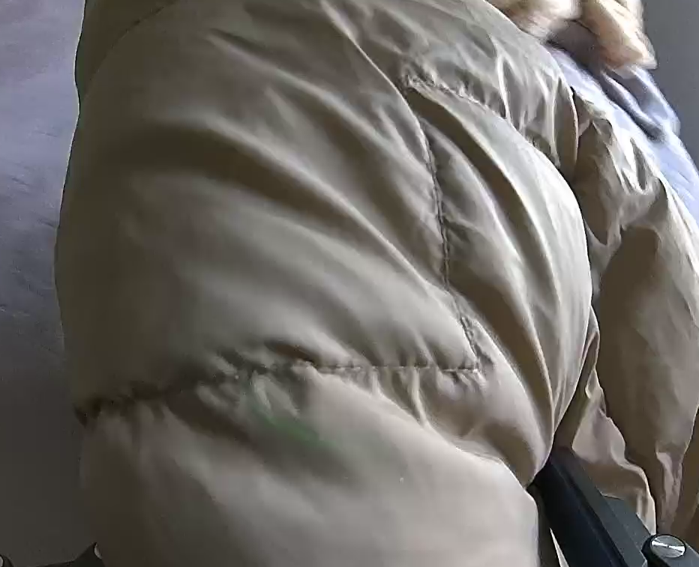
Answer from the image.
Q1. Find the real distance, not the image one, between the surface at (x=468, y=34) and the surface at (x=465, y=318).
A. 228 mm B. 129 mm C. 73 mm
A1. C.

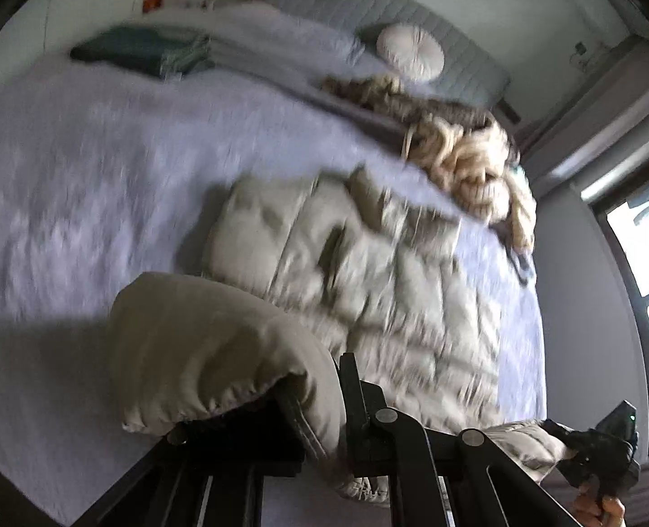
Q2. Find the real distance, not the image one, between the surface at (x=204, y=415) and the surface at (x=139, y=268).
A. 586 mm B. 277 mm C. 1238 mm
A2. B.

